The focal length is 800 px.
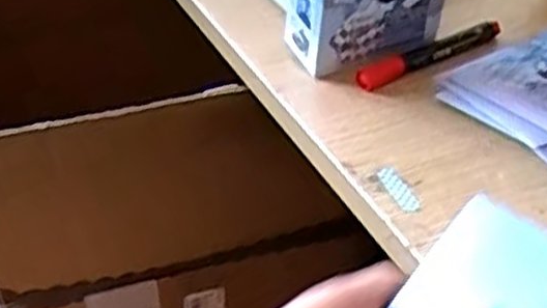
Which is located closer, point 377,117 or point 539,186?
point 539,186

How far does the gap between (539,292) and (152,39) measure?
3.269ft

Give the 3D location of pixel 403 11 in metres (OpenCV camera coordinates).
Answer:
(0.101, -0.111, 0.636)

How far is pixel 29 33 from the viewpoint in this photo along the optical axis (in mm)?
1200

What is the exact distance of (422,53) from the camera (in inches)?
25.70

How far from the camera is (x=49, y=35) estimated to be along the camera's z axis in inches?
47.25

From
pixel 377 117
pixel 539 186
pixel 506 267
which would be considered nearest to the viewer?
pixel 506 267

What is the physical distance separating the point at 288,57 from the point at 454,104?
16.4cm

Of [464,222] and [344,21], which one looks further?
[344,21]

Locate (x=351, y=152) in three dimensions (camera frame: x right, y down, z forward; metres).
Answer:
(0.055, -0.001, 0.575)

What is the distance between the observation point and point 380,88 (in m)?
0.638

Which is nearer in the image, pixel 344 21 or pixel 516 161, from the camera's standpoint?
pixel 516 161

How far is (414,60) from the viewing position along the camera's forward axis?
649 mm

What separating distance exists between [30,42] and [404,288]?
3.300ft

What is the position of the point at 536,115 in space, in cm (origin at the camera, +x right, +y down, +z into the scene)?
(18.1, -2.7, 57.1)

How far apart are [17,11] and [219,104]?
22.80 inches

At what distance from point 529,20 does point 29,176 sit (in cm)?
46.9

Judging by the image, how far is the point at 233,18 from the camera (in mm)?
826

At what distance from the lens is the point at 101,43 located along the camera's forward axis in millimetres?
1226

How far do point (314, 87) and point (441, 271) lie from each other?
34.1cm

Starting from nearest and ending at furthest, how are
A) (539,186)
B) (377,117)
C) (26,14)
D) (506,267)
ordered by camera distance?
(506,267)
(539,186)
(377,117)
(26,14)

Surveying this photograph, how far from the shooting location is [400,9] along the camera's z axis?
634 mm

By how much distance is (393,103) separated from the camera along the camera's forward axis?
0.628 metres
